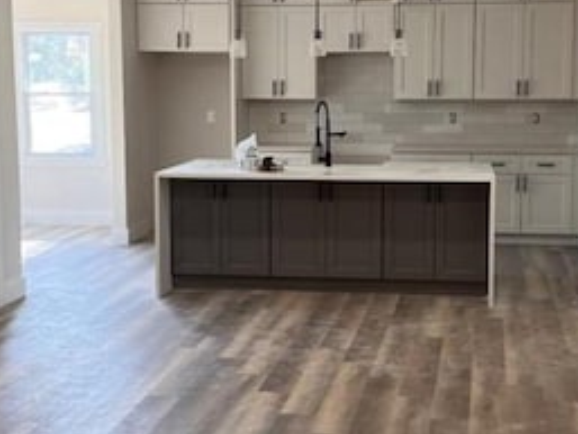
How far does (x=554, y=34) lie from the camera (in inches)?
349

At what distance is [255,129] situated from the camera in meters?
9.94

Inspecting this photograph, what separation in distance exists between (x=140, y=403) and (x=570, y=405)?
2099 millimetres

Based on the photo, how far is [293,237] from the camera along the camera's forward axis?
7278 millimetres

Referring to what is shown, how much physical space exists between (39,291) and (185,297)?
1.15 metres

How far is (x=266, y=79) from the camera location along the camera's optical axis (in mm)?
9591

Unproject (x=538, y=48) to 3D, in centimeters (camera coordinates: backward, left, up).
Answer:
(-891, -233, 157)

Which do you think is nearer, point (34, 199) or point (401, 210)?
point (401, 210)

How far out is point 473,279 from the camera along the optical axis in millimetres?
7073

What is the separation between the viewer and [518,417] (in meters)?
4.57

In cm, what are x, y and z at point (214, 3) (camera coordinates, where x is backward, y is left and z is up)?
(-926, 71, 205)

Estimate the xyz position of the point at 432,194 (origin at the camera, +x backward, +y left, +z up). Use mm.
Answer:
(-7043, -1054, 166)

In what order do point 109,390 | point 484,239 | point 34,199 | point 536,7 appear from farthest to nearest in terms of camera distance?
point 34,199
point 536,7
point 484,239
point 109,390

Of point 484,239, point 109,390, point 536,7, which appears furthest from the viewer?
point 536,7

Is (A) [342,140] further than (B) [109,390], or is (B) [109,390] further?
(A) [342,140]

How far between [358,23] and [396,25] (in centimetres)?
61

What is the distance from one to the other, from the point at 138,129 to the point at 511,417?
587 cm

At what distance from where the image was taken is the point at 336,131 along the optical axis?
968cm

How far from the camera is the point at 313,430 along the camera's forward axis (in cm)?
442

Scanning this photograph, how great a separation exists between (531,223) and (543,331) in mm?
3179

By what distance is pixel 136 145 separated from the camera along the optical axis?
9.53 m

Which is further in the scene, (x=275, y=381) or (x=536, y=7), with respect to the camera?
(x=536, y=7)

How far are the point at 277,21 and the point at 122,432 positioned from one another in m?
5.83
